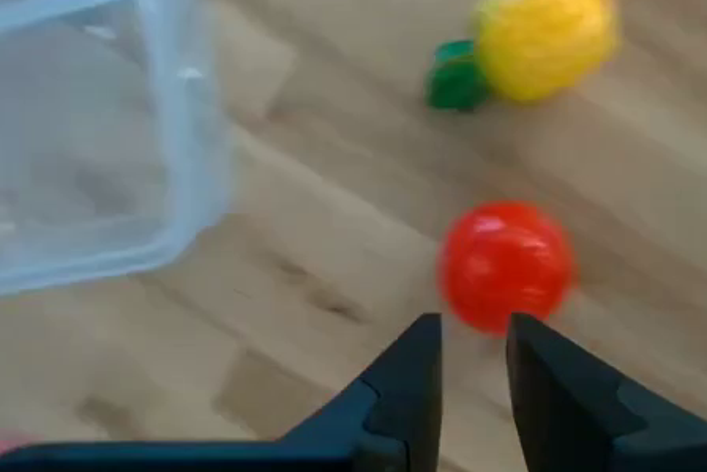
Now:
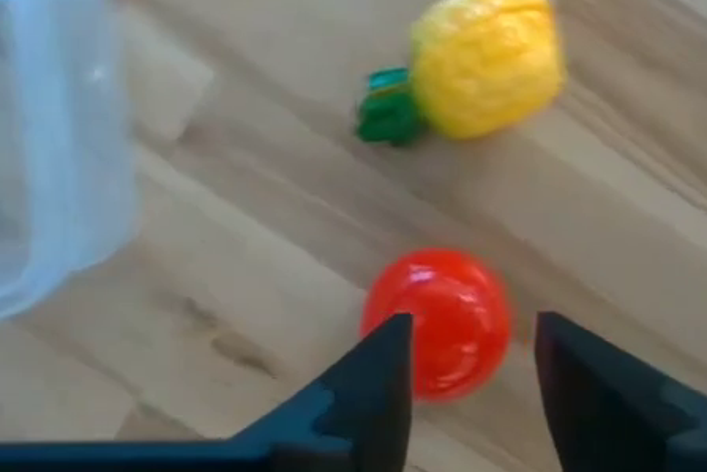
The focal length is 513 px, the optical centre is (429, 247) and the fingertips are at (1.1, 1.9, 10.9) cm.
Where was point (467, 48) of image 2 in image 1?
[529, 16]
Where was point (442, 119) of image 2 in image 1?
[506, 83]
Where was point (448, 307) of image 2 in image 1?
[513, 254]
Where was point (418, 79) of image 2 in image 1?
[485, 48]
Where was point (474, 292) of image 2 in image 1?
[537, 239]
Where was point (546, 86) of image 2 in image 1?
[602, 48]
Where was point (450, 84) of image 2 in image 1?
[514, 51]
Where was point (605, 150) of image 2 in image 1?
[657, 106]
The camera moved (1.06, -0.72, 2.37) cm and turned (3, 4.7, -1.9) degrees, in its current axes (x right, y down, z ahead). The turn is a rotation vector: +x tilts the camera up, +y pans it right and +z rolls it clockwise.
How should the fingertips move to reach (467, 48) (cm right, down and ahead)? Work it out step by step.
Match in image 1: (529, 16)
Lens distortion: small
Corrected for the turn = (529, 16) rotated by (-3, -4.7, 1.9) degrees = (491, 53)
Parallax in x = 491 - 467 = 24 px
Pixels from centre = 491 - 429 = 62 px
Depth = (focal length * move right - pixels from centre * move ahead) / parallax = (513 * 1.06 - 62 * 2.37) / 24 = (543.78 - 146.94) / 24 = 396.84 / 24 = 16.5 cm
Right of the camera = (x - centre x) * depth / focal length = (467 - 429) * 16.5 / 513 = 1.2 cm
Down from the camera = (y - centre y) * depth / focal length = (48 - 247) * 16.5 / 513 = -6.4 cm
Offset = (right, down, depth) - fingertips = (1.2, -6.4, 16.5) - (1.1, 1.9, 10.9) = (0.1, -8.3, 5.6) cm
Is that point where the fingertips would close? no
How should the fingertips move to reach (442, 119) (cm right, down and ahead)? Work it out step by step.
Match in image 1: (506, 83)
Lens distortion: small
Corrected for the turn = (506, 83) rotated by (-3, -4.7, 1.9) degrees = (467, 115)
Parallax in x = 467 - 442 = 25 px
Pixels from centre = 467 - 429 = 38 px
Depth = (focal length * move right - pixels from centre * move ahead) / parallax = (513 * 1.06 - 38 * 2.37) / 25 = (543.78 - 90.06) / 25 = 453.72 / 25 = 18.1 cm
Right of the camera = (x - centre x) * depth / focal length = (442 - 429) * 18.1 / 513 = 0.5 cm
Down from the camera = (y - centre y) * depth / focal length = (119 - 247) * 18.1 / 513 = -4.5 cm
Offset = (right, down, depth) - fingertips = (0.5, -4.5, 18.1) - (1.1, 1.9, 10.9) = (-0.6, -6.4, 7.2) cm
Is that point where the fingertips would close? no
